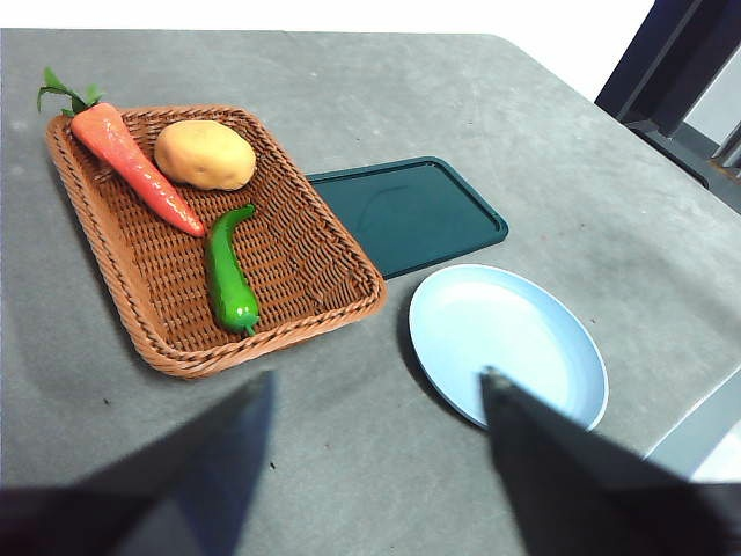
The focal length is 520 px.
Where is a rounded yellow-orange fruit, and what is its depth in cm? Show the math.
Location: (202, 153)
Edges: (204, 121), (204, 189)
Size in pixels = 189 - 121 = 68 px
Physical size ≈ 6.4 cm
Distance from the camera = focal length * physical size / size in pixels = 520 * 6.4 / 68 = 48.9 cm
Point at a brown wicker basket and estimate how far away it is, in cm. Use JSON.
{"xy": [315, 283], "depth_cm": 47.4}
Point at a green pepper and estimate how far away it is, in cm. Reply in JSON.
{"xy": [235, 306], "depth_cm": 39.9}
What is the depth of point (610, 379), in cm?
53.9
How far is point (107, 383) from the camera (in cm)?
37.8
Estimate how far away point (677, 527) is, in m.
0.060
